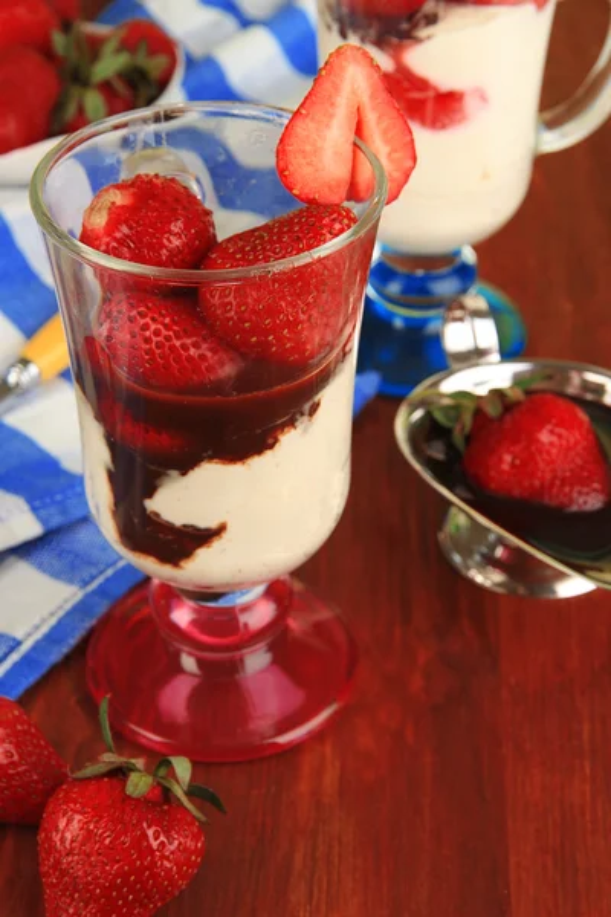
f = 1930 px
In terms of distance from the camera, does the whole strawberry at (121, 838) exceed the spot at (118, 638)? No.
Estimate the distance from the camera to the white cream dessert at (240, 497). Approx. 44cm.
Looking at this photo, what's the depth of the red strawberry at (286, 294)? Approx. 41cm.
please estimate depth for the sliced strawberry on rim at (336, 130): Approx. 42cm.
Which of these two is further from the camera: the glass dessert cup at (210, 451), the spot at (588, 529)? The spot at (588, 529).
